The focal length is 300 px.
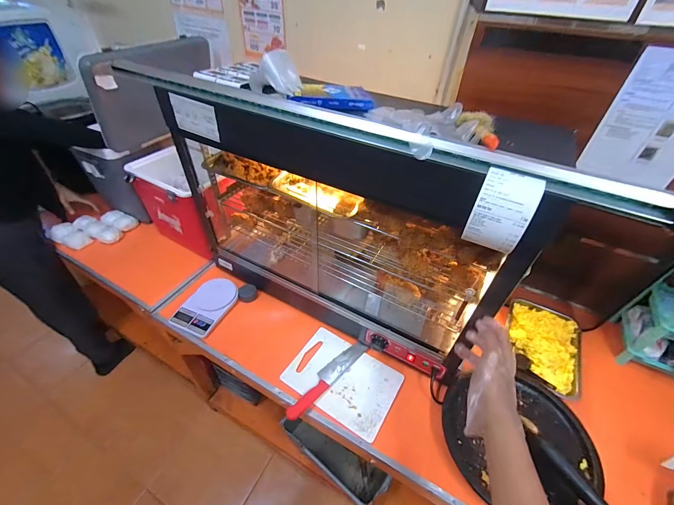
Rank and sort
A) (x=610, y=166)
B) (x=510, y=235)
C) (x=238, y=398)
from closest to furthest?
(x=510, y=235)
(x=610, y=166)
(x=238, y=398)

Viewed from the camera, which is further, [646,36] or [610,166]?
[610,166]

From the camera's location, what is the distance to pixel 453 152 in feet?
1.604

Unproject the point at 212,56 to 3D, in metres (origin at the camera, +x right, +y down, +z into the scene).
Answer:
(-0.504, -0.795, 1.226)

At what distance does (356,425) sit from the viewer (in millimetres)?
778

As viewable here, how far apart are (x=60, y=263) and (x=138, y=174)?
0.669 m

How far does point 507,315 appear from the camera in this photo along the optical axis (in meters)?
1.019

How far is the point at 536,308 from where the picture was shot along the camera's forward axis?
1038 mm

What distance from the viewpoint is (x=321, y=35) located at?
3.287ft

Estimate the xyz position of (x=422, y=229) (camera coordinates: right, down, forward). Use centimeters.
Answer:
(19.0, -5.0, 67.2)

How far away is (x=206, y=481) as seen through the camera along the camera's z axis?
1.323 m

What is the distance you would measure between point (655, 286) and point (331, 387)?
101.2 centimetres

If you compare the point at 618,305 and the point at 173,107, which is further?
the point at 618,305

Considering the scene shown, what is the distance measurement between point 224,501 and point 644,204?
1696 mm

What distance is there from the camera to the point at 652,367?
2.888 ft

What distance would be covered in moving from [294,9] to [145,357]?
1878mm

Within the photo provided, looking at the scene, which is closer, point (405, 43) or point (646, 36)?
point (646, 36)

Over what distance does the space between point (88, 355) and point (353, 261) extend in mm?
1644

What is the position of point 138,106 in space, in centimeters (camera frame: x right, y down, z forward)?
(-70.8, -52.0, 107.5)

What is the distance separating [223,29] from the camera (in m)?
1.180

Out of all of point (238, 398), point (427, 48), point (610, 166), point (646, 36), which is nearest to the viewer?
point (646, 36)

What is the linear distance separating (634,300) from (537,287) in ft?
0.849

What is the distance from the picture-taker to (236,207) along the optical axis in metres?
1.052
